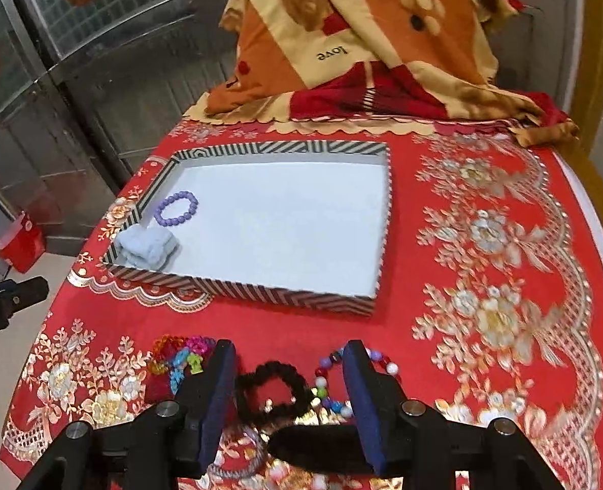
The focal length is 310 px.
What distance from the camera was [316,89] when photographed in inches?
21.17

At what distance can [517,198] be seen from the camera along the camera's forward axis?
0.34m

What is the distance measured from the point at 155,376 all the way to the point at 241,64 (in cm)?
58.4

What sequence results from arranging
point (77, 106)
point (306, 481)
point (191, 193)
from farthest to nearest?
point (77, 106) → point (191, 193) → point (306, 481)

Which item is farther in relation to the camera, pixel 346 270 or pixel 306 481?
pixel 346 270

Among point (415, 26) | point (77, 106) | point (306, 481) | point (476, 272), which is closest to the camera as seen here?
point (306, 481)

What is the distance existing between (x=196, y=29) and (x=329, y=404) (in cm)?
90.5

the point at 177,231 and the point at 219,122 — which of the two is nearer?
the point at 177,231

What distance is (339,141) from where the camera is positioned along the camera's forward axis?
39.8 centimetres

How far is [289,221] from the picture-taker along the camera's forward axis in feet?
1.21

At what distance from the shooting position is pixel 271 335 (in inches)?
11.13

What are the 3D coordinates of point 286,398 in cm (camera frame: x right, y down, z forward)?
(-1.2, 13.0, 24.2)

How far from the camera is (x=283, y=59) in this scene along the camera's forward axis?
0.54 meters

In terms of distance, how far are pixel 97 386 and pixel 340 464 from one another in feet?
0.90

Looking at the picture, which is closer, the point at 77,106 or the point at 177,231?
the point at 177,231

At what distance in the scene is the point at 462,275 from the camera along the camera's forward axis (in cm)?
28.8

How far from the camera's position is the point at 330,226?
0.35 m

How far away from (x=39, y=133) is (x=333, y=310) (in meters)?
1.60

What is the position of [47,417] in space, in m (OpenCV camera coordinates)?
(-0.313, 0.206, 0.245)

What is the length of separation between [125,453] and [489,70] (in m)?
0.77

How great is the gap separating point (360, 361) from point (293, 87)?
1.872 feet

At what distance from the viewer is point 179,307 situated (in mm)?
319

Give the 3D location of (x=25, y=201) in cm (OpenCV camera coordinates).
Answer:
(-199.5, -37.0, 160.7)
